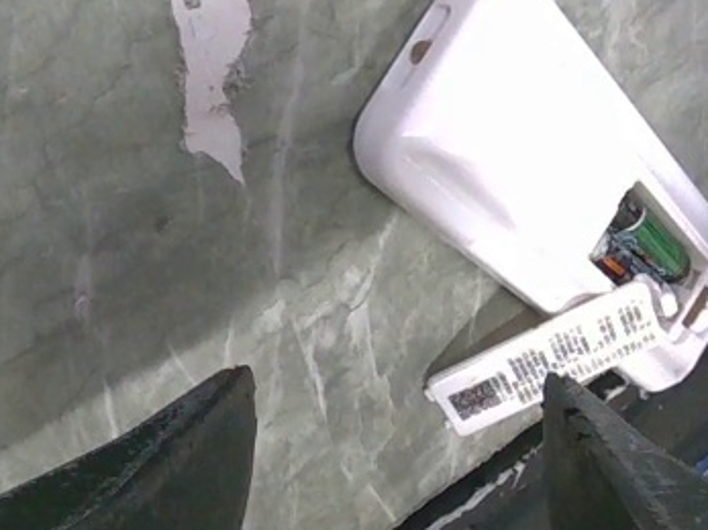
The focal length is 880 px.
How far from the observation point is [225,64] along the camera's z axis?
5.97 inches

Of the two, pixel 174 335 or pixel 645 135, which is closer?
pixel 174 335

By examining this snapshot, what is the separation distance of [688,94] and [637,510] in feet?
0.55

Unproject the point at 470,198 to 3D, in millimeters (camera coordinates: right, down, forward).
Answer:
(23, -13, 169)

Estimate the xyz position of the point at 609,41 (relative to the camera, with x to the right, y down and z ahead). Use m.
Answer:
(0.060, -0.052, 0.202)

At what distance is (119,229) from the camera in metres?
0.15

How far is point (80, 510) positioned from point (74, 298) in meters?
0.07

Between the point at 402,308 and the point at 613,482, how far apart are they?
0.341 ft

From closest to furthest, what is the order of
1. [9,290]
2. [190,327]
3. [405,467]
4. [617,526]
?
[617,526] → [9,290] → [190,327] → [405,467]

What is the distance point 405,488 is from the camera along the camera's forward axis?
0.21m

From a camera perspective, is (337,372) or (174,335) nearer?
(174,335)

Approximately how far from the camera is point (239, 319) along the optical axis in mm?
171

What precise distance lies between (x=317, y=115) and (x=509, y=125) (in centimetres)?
3.6

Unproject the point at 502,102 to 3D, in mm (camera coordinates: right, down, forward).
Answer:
(28, -30, 164)

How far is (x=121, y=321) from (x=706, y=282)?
14.7 cm

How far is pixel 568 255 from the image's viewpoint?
0.19 m

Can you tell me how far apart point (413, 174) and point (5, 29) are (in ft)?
0.23

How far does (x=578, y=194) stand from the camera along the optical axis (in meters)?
0.18

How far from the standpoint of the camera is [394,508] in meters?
0.21

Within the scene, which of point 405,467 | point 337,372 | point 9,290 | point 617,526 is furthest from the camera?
point 405,467

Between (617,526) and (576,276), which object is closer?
(617,526)

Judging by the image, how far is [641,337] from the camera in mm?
207

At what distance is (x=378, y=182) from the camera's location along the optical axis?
16.8cm
